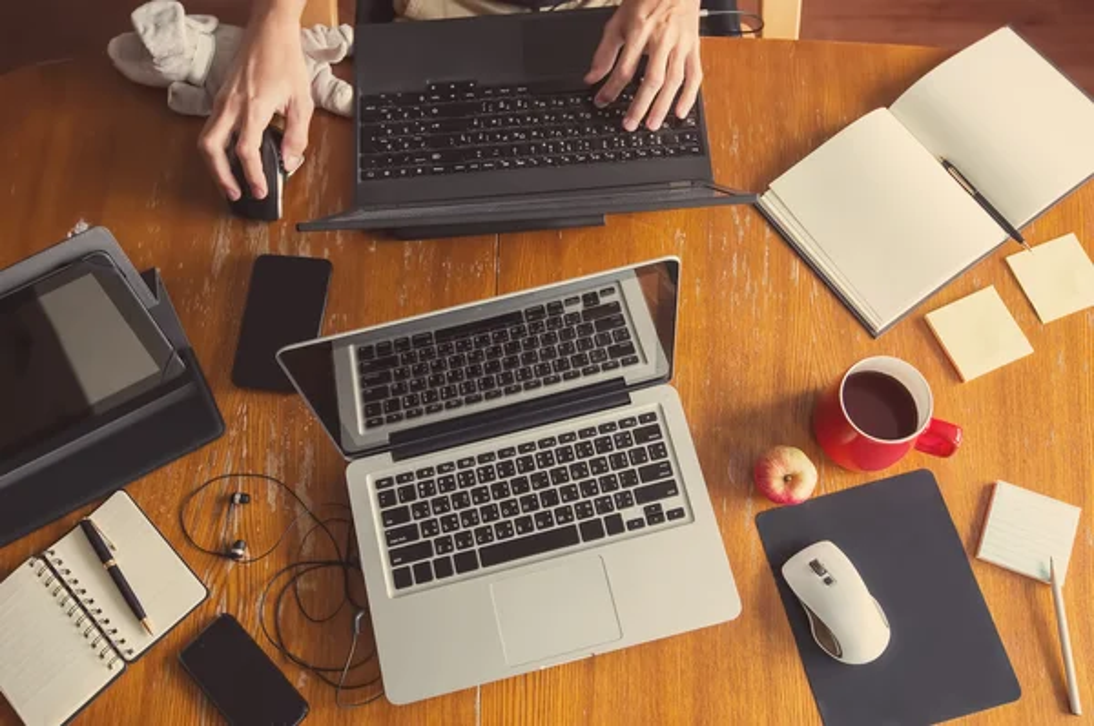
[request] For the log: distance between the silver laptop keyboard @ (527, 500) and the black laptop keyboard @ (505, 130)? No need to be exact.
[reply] 0.36 m
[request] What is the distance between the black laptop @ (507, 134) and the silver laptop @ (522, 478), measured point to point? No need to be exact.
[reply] 0.34 m
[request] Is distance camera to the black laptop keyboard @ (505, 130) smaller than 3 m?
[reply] yes
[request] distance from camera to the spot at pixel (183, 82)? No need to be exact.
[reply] 1.27 m
